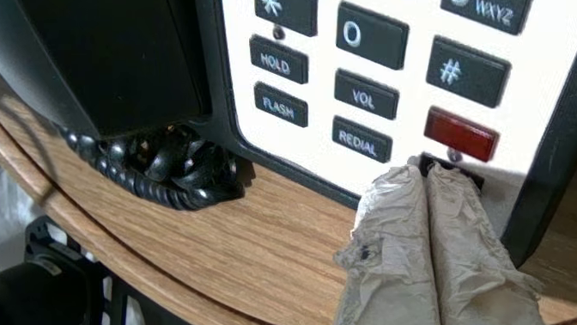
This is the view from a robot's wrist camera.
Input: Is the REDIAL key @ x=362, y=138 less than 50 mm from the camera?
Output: no
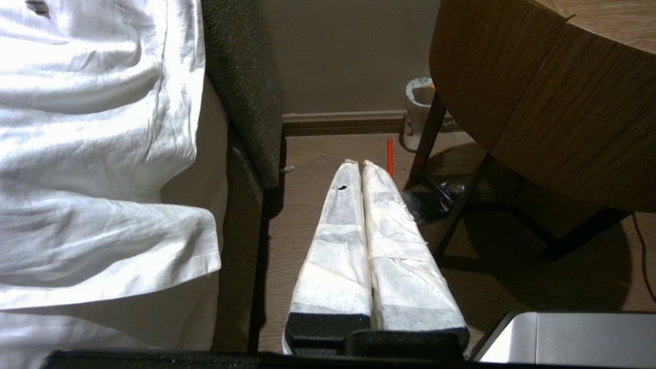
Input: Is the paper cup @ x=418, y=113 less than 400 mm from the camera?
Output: no
